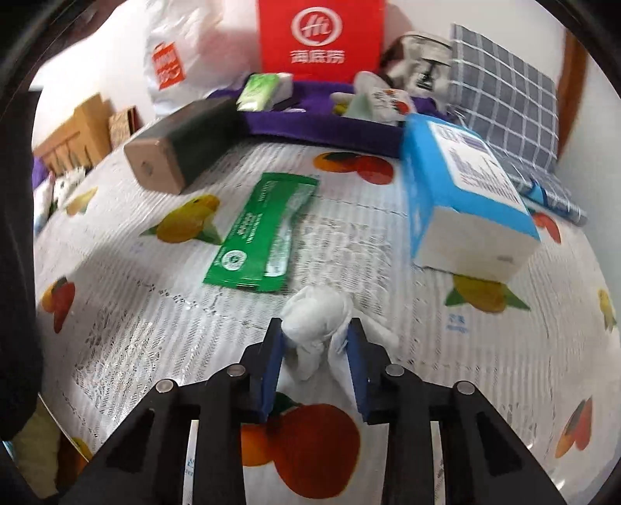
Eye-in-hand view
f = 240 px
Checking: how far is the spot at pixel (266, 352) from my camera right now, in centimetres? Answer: 8.9 cm from the camera.
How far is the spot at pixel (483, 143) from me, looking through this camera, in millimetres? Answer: I'd say 167 mm.
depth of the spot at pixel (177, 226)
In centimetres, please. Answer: It's about 17.7 cm away.
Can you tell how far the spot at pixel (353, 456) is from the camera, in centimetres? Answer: Roughly 8.8 cm.
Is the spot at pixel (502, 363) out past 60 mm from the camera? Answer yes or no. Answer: yes
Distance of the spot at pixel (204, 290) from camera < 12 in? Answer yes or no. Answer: yes
